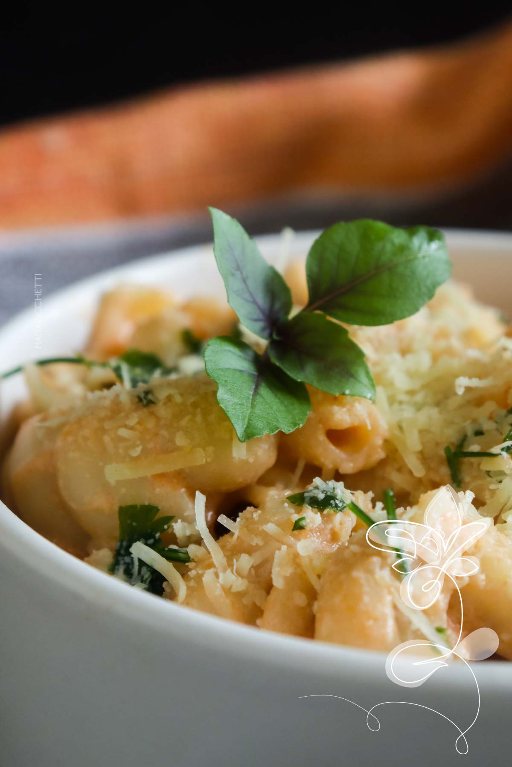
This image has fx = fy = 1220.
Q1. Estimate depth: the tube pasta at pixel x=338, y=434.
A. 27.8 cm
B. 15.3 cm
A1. A

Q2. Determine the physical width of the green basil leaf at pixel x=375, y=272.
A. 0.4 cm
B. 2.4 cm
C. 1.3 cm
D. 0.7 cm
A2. B

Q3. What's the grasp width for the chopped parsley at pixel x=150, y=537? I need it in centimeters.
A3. 1.5 cm.

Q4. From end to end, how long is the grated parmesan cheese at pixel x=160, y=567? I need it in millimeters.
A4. 14 mm.

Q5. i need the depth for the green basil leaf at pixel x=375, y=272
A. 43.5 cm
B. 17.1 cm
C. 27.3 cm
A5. C

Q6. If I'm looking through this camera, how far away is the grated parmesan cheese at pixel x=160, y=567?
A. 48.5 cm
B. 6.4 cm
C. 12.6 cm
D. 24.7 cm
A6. D

